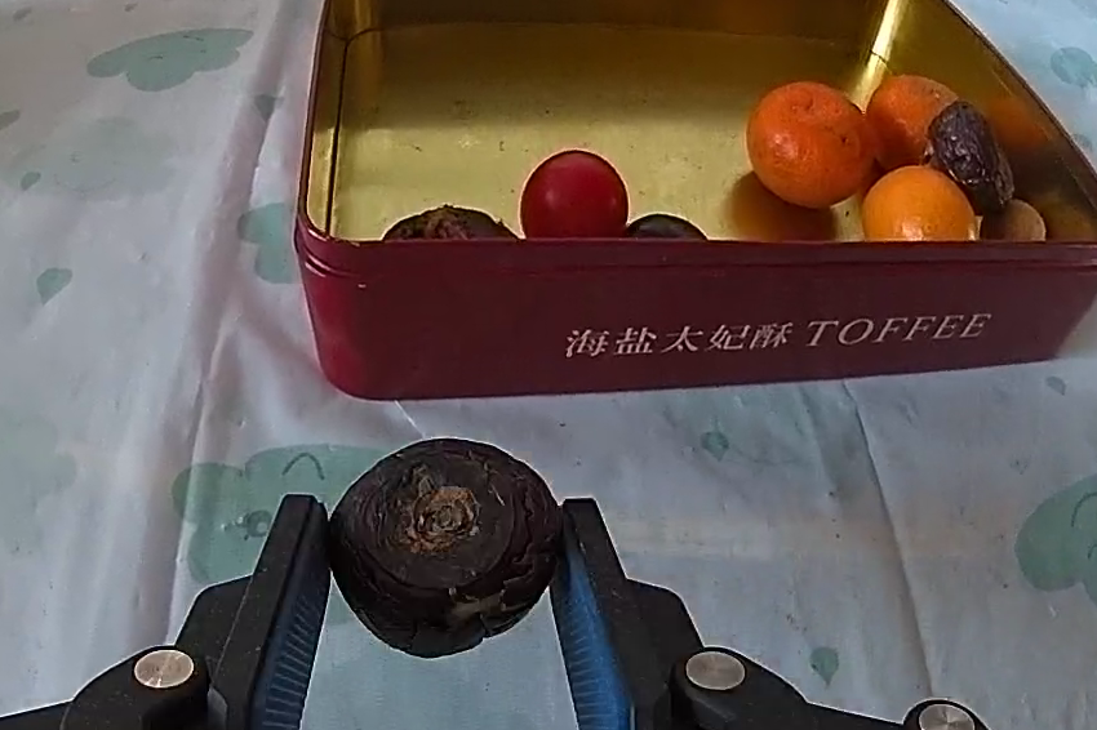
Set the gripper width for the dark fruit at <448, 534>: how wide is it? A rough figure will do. Maybe 3 centimeters.
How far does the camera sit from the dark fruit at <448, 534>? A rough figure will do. Roughly 11 centimeters from the viewpoint.
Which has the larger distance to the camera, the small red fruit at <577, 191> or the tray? I think the tray.
